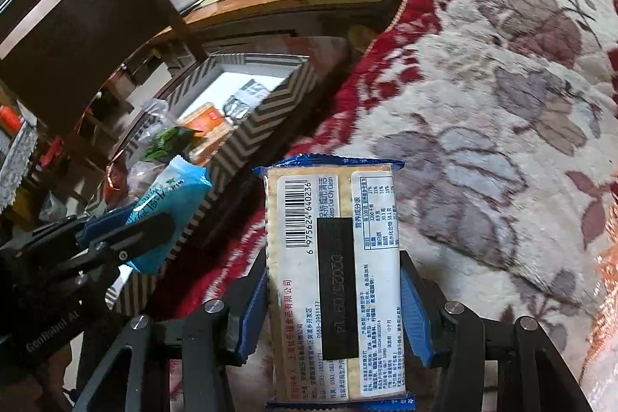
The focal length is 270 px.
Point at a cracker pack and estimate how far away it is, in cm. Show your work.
Location: (336, 283)
Edge pixels: (269, 280), (400, 278)
Size in pixels = √((400 − 269)² + (280 − 278)²) = 131 px
True size ≈ 5.2 cm
Distance = focal length × true size ÷ size in pixels = 270 × 5.2 ÷ 131 = 10.7 cm
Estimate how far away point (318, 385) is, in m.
0.086
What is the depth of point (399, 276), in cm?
10.1
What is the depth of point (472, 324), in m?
0.067
